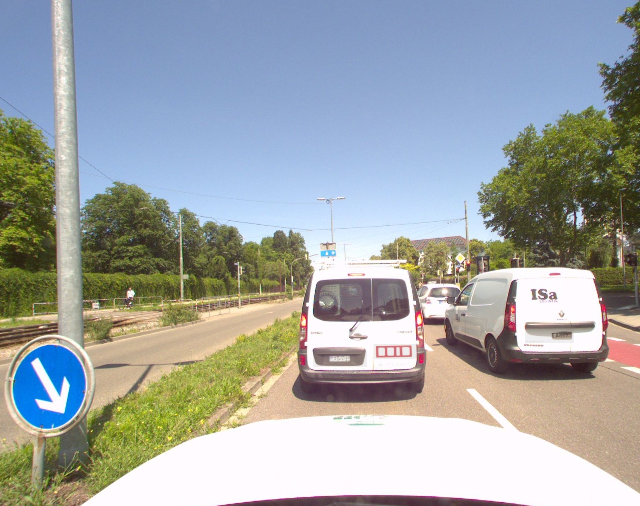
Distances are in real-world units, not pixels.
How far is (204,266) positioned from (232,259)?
38.4 ft

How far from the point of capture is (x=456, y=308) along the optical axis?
25.1 feet

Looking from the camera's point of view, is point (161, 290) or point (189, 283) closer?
point (161, 290)

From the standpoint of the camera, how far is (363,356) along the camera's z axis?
437cm

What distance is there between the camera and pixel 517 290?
5192mm

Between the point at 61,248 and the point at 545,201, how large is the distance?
4277cm

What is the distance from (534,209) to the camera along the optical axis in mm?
37215

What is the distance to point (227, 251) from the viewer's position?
68415 mm

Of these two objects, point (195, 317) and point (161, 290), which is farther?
point (161, 290)

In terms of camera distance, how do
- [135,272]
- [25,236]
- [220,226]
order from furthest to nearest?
1. [220,226]
2. [135,272]
3. [25,236]

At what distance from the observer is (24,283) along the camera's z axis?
24559 mm

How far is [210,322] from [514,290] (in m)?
14.4

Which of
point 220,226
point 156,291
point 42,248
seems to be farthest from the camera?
point 220,226

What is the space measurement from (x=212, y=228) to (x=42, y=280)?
44365 mm

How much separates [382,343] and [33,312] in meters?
28.6

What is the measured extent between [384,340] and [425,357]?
0.58m

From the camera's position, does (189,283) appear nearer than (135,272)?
No

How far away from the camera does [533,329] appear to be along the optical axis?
5.03 metres

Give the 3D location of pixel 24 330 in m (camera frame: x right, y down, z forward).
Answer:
(-13.12, 3.51, 16.89)

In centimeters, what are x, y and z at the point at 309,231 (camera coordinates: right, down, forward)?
(-63, -149, 2694)

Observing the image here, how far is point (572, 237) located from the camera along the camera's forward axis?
34.2 metres

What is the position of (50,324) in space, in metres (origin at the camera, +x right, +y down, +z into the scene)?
(-13.55, 3.69, 19.05)

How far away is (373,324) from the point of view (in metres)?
4.45
